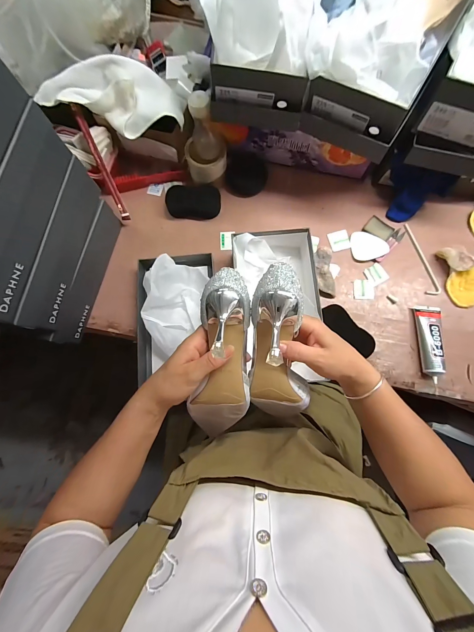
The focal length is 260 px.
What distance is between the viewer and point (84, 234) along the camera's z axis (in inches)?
20.34

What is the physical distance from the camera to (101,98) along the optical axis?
541 mm

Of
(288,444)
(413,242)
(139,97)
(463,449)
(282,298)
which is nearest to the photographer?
(282,298)

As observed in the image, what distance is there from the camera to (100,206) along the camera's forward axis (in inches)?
21.40

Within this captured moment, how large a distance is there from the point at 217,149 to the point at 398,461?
2.058ft

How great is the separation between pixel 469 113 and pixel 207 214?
0.495 metres

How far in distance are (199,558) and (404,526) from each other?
18.3 cm

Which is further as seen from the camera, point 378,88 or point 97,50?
point 97,50

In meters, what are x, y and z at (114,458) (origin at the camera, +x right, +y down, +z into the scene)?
(-0.148, 0.171, 0.319)

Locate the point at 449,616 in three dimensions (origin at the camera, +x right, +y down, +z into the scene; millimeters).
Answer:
(142, 201, 177)

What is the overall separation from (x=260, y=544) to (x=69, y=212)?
54.8 centimetres

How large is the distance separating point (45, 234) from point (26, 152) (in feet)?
0.373

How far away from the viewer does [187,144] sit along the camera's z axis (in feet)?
1.859

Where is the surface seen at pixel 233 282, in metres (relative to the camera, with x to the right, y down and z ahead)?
(-0.004, -0.038, 0.302)

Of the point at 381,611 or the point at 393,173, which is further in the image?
the point at 393,173

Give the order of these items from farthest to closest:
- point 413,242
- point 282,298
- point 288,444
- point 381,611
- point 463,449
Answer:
point 463,449
point 413,242
point 288,444
point 282,298
point 381,611

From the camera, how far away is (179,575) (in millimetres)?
205

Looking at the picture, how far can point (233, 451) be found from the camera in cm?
36.3

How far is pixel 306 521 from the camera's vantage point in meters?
0.242

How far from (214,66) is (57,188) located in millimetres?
317

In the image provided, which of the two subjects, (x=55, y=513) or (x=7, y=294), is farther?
(x=7, y=294)

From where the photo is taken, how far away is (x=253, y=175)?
63.0 centimetres

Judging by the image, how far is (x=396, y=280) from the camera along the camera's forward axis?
588 mm
